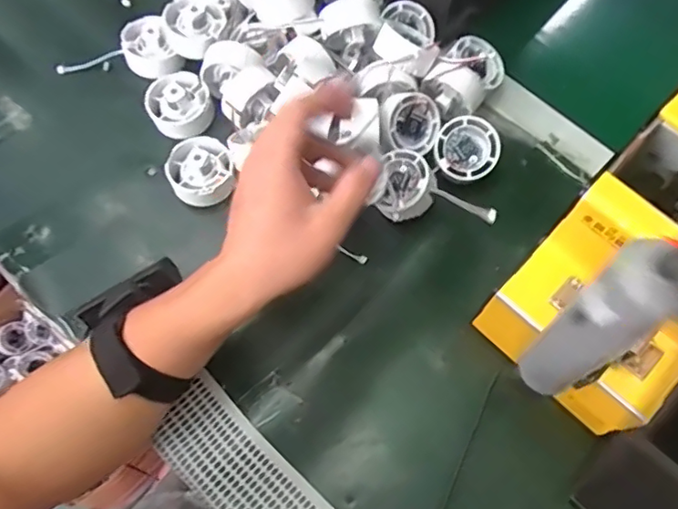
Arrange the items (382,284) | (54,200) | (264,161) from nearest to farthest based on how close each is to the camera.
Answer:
(264,161) → (382,284) → (54,200)

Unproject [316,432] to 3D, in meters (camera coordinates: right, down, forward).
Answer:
(-0.016, 0.128, 0.414)

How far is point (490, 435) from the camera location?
416mm

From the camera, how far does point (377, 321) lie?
0.459 m

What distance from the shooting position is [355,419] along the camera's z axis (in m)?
0.416

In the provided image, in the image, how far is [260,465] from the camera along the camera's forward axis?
0.407 m

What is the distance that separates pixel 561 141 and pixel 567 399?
9.64 inches

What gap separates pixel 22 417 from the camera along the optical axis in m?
0.371

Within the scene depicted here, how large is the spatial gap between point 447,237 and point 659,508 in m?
0.250

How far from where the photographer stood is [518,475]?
0.407 metres

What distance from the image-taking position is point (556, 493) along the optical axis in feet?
1.328

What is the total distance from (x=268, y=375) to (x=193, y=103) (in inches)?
9.74

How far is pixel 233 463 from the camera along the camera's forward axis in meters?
0.407

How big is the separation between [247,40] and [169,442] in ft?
1.137

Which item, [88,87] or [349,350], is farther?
[88,87]

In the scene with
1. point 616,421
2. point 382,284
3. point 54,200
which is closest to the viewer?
point 616,421

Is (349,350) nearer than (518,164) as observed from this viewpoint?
Yes

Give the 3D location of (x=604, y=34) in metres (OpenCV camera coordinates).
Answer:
(0.549, -0.455, 1.170)

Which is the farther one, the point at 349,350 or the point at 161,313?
the point at 349,350

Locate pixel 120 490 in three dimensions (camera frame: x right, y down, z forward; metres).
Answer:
(-0.352, 0.380, 0.935)

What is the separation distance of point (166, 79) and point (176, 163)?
0.078m

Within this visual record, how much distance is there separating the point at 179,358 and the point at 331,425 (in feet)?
0.407

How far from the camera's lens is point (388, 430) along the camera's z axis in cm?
41.2
